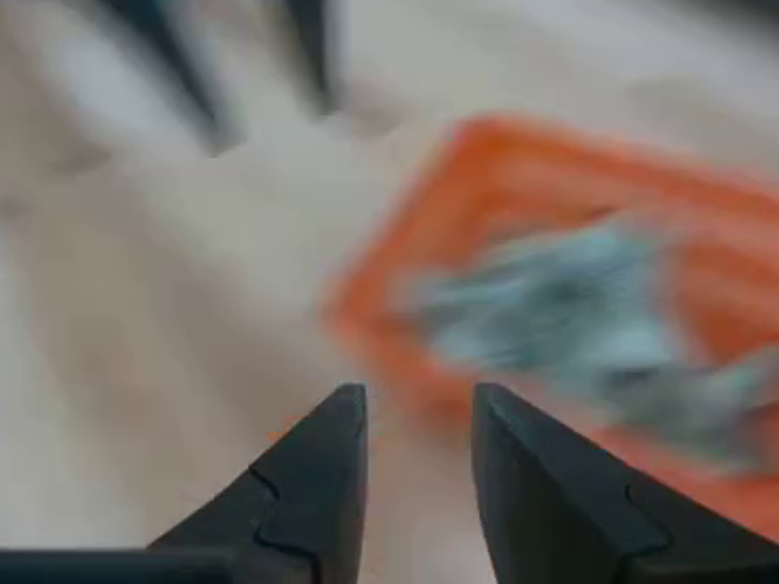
The approach-axis offset between the TCP and the bin at x=758, y=262 is 13 cm.
To bring the tool in line with the bin at x=758, y=262, nudge it right.
